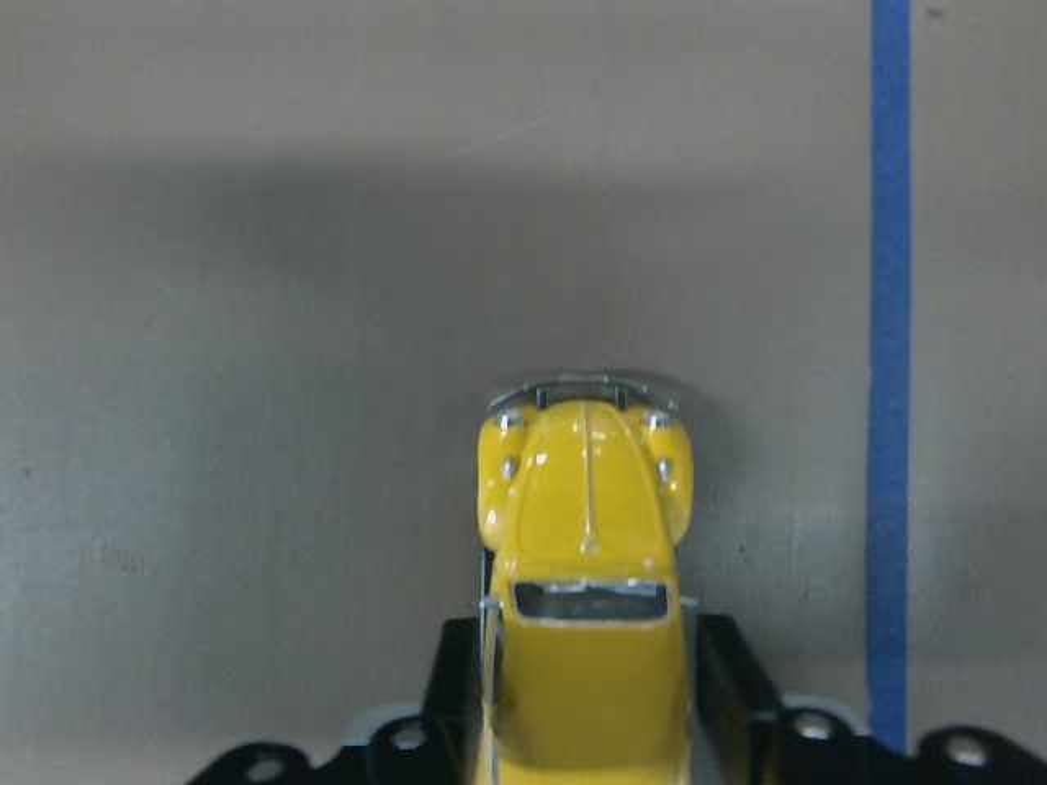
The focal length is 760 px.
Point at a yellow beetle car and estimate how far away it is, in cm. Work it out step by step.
Pixel: (583, 457)
Edges: (486, 579), (676, 581)
Size in the image = sqrt((676 - 486)^2 + (581 - 579)^2) = 190 px
True size ≈ 3.8 cm
Distance = focal length * true size / size in the image = 760 * 3.8 / 190 = 15.2 cm
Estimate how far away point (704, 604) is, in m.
0.185
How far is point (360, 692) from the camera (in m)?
0.183
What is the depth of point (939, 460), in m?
0.187
